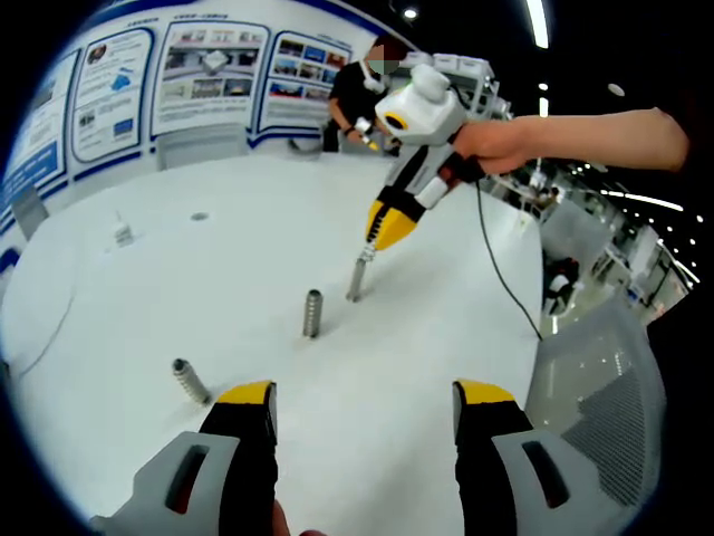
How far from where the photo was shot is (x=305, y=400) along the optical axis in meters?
0.178

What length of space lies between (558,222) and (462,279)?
3.632 ft

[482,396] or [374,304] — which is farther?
[374,304]

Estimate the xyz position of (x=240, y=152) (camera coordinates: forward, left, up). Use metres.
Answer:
(0.867, 0.545, 0.545)

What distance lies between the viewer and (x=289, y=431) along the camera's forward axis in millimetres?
151

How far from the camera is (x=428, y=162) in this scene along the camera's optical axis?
0.211 m

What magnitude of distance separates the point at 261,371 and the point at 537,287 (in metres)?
0.562

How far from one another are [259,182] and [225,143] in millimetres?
478

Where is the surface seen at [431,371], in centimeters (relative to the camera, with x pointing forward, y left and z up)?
(22.7, -7.3, -10.3)

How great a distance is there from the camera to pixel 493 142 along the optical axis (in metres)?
0.186

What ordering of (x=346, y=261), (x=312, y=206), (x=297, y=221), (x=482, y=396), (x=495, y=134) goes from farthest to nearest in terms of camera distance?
(x=312, y=206) → (x=297, y=221) → (x=346, y=261) → (x=495, y=134) → (x=482, y=396)

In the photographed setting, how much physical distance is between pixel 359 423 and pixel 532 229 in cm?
120.4

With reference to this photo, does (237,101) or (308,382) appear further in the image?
(237,101)

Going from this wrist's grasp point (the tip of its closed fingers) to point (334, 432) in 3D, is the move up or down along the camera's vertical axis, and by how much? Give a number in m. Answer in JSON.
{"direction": "down", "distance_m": 0.070}

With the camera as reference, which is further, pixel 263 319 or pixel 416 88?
pixel 263 319

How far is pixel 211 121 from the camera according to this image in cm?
137.4

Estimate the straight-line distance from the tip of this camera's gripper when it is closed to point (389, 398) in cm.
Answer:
10.0

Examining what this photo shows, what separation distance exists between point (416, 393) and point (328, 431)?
0.301 ft

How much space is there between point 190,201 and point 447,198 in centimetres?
89.2

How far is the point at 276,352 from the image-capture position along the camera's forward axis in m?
0.209

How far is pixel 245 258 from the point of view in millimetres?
313

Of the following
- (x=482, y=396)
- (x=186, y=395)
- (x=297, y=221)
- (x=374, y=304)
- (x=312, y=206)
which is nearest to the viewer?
(x=482, y=396)

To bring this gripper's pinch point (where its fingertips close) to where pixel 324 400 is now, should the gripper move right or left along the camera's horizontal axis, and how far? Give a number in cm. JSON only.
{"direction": "left", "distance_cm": 3.6}

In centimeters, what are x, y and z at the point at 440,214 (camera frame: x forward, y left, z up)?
(66.2, -23.3, 17.3)

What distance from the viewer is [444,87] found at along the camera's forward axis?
6.12 inches

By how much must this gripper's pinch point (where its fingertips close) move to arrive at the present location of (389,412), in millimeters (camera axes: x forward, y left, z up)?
(68, -22, -65)

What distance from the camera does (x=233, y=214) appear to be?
410mm
